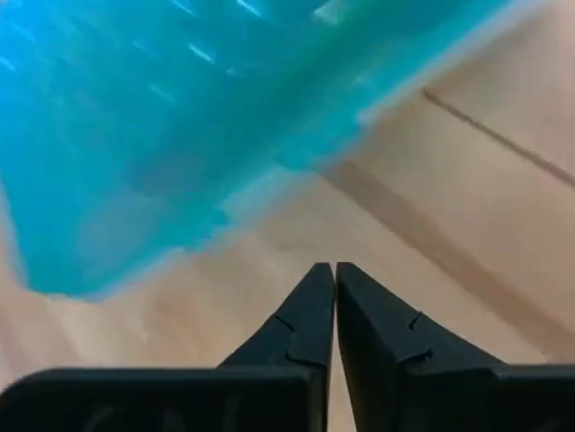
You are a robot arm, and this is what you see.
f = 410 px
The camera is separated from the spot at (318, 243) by 15.7 cm.
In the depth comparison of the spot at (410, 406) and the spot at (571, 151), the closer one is the spot at (410, 406).
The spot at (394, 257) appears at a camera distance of 14.2 cm.
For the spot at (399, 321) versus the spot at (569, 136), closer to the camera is the spot at (399, 321).
